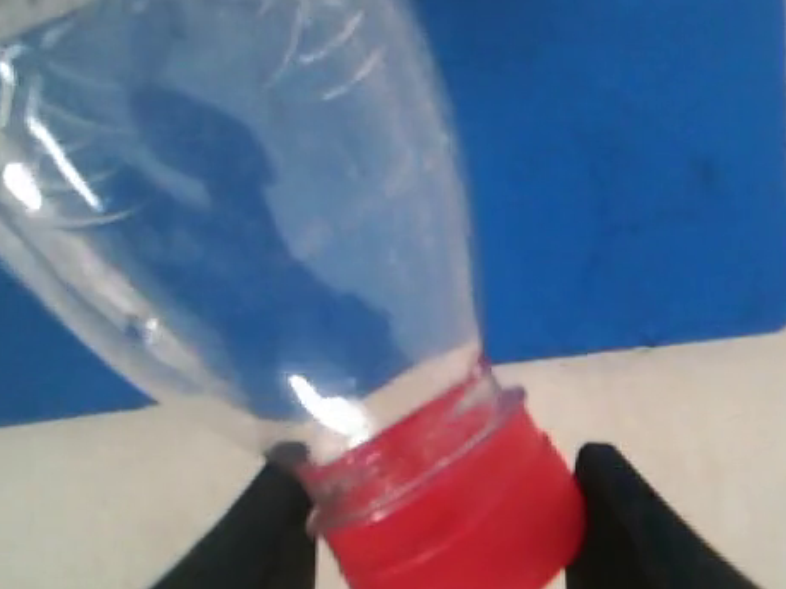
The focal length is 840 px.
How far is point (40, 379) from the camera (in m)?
0.15
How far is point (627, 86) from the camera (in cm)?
16.0
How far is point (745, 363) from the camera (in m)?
0.18
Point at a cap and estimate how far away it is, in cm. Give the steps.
Position in the image: (444, 559)
Edges: (348, 580), (559, 456)
Size in the image = √((559 − 348)² + (580 − 456)²) = 245 px
True size ≈ 2.9 cm
Depth = focal length × true size ÷ size in the image = 840 × 2.9 ÷ 245 = 9.9 cm
